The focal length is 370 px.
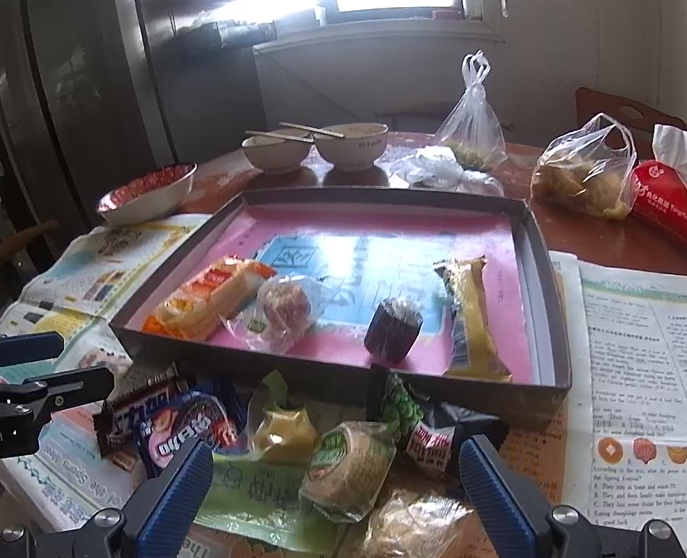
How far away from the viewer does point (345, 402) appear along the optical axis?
20.0 centimetres

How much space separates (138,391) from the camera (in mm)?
195

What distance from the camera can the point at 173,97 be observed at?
883 mm

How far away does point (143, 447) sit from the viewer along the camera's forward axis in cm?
16.4

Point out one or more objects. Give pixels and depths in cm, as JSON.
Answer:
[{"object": "yellow bar", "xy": [472, 319], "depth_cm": 19.6}]

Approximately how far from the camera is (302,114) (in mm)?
1353

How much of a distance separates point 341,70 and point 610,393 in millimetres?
1356

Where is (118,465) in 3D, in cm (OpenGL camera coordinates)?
(-14.3, -11.1, -17.7)

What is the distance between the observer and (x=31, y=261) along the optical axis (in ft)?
4.430

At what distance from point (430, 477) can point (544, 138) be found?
135.2 cm

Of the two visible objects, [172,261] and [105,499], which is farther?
[172,261]

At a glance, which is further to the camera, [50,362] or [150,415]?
[50,362]

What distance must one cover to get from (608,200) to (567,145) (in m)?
0.090

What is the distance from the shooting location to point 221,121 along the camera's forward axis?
1.115 meters

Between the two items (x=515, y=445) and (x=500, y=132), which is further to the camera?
(x=500, y=132)

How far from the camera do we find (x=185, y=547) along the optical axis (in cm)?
13.5

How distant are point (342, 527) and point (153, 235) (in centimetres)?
42.9

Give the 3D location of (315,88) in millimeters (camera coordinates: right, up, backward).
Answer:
(-101, 744, -1282)
